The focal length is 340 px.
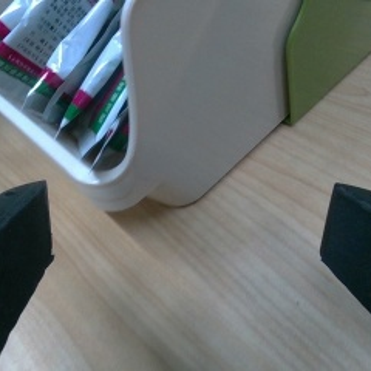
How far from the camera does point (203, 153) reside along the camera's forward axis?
5.96 inches

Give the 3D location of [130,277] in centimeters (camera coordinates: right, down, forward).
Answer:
(-2.5, 4.2, 15.0)

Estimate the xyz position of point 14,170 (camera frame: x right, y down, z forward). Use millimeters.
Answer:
(-105, -9, 197)

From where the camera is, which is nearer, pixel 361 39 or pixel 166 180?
pixel 166 180

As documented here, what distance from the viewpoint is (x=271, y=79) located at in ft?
0.539

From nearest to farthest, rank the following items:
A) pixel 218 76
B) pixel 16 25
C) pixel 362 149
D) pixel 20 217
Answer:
pixel 20 217, pixel 218 76, pixel 16 25, pixel 362 149

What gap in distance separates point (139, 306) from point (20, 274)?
8.1 centimetres

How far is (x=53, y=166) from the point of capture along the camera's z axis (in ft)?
0.652

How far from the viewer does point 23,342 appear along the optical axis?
132mm

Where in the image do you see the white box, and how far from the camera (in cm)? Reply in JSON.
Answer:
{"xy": [197, 93], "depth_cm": 12.2}

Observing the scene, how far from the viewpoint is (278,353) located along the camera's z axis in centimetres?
13.0

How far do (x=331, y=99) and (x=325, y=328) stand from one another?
15.4 cm

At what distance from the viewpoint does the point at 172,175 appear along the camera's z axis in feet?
0.461

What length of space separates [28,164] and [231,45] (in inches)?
5.61

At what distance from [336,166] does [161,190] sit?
104 mm

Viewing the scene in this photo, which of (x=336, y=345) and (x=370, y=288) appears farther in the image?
(x=336, y=345)

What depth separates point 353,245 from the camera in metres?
0.083

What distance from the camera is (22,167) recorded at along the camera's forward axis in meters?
0.198
